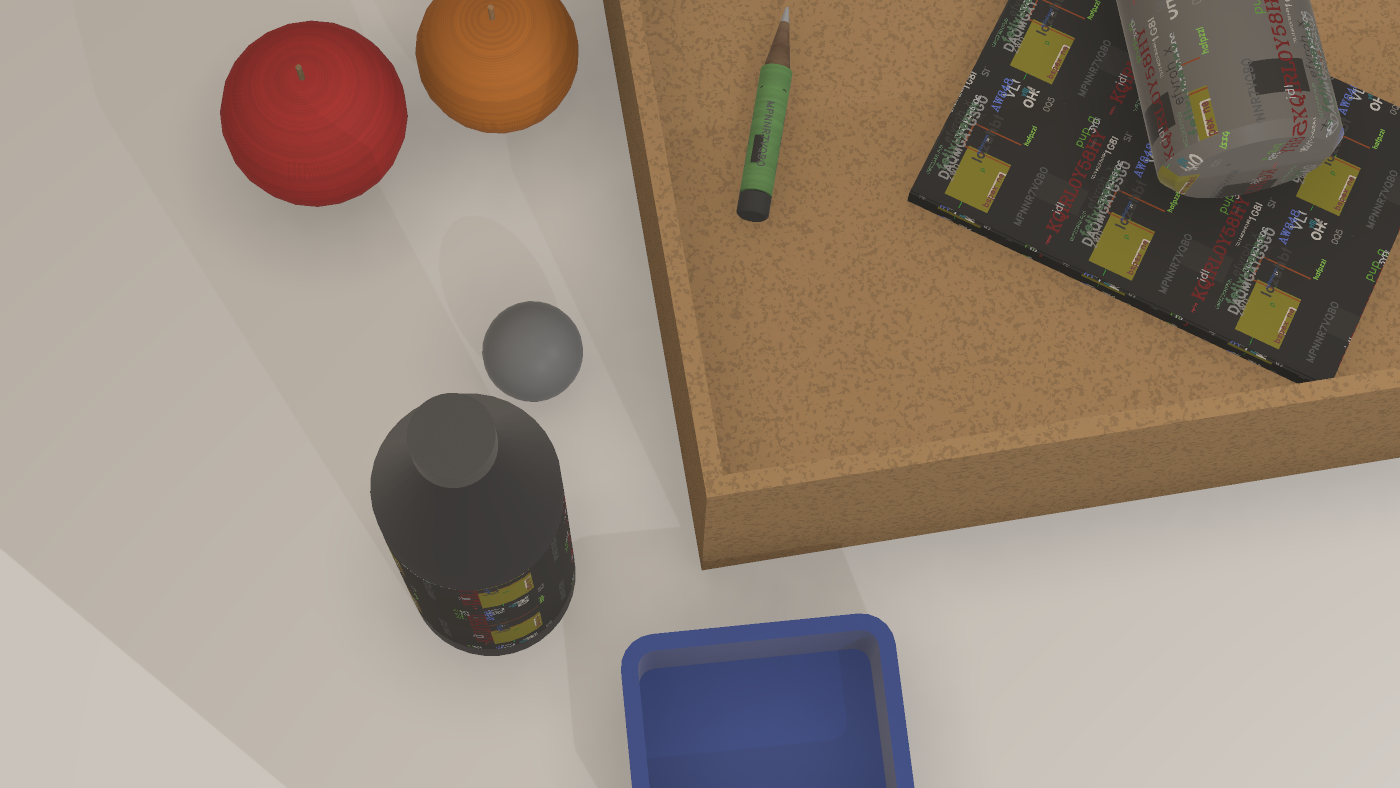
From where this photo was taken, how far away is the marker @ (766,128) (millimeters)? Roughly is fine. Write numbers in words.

One thousand thirty-nine millimetres.

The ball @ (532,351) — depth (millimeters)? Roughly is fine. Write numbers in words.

Nine hundred eighty-one millimetres.

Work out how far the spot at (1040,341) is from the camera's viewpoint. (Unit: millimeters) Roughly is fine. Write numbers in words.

One thousand twenty-seven millimetres.

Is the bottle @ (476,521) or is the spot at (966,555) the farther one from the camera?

The spot at (966,555).

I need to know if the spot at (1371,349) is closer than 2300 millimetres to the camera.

Yes.

